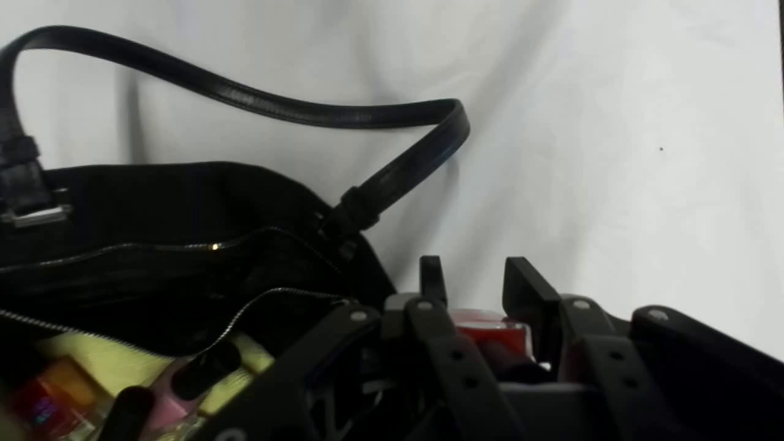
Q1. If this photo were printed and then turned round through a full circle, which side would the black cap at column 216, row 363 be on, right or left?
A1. Left

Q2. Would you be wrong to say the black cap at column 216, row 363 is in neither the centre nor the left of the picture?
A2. Yes

